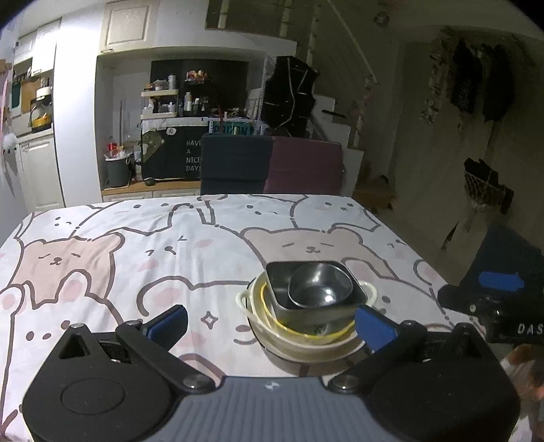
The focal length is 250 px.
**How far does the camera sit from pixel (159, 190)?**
210.9 cm

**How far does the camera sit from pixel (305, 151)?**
211.0 cm

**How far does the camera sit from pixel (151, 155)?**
200.5 cm

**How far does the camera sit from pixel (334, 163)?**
229.0 cm

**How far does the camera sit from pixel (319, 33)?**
165.2 cm

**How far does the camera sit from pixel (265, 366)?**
33.6 cm

